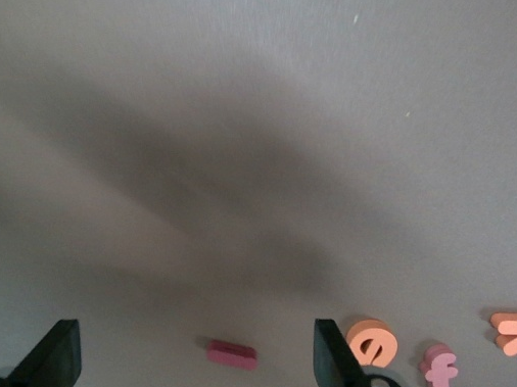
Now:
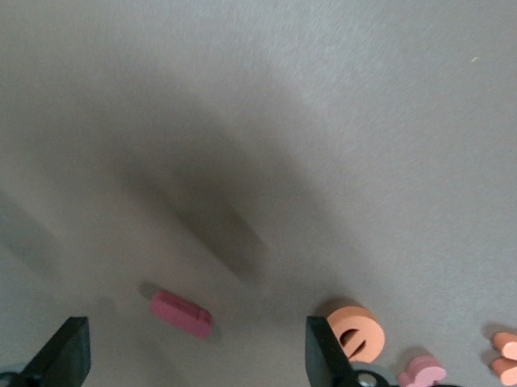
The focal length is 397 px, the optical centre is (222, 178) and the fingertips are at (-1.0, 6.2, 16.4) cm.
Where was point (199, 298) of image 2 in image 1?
[245, 339]
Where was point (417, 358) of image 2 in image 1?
[431, 348]
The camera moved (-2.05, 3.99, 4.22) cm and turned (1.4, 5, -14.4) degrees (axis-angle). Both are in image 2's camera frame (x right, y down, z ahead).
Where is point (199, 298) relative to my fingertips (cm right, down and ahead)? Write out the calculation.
Match in image 1: (245, 339)
Lens distortion: small
With the camera's turn undone = (245, 339) rotated by (-1.4, -5, 14.4) degrees = (168, 347)
Disparity in y = 347 - 298 = 49 px
Pixels from centre = 347 - 178 = 169 px
Depth = (focal length × move down - pixels from centre × move ahead) / disparity = (397 × 3.99 - 169 × 4.22) / 49 = (1584.03 - 713.18) / 49 = 870.85 / 49 = 17.8 cm
Right of the camera = (x - centre x) × depth / focal length = (199 - 222) × 17.8 / 397 = -1.0 cm
Down from the camera = (y - centre y) × depth / focal length = (298 - 178) × 17.8 / 397 = 5.4 cm
Offset = (right, down, depth) - fingertips = (-1.0, 5.4, 17.8) - (-1.0, 6.2, 16.4) = (0.0, -0.8, 1.4) cm
Is that point where the fingertips would close? maybe
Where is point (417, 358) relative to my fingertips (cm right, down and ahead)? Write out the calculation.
Match in image 1: (431, 348)
Lens distortion: small
With the camera's turn undone = (431, 348) rotated by (-1.4, -5, 14.4) degrees = (343, 395)
Disparity in x = 343 - 417 = -74 px
Pixels from centre = 343 - 222 = 121 px
Depth = (focal length × move right - pixels from centre × move ahead) / disparity = (397 × (-2.05) - 121 × 4.22) / (-74) = (-813.85 - 510.62) / (-74) = -1324.47 / (-74) = 17.9 cm
Right of the camera = (x - centre x) × depth / focal length = (417 - 222) × 17.9 / 397 = 8.8 cm
Down from the camera = (y - centre y) × depth / focal length = (358 - 178) × 17.9 / 397 = 8.1 cm
Offset = (right, down, depth) - fingertips = (8.8, 8.1, 17.9) - (-1.0, 6.2, 16.4) = (9.8, 1.9, 1.5) cm
Is that point where the fingertips would close? no
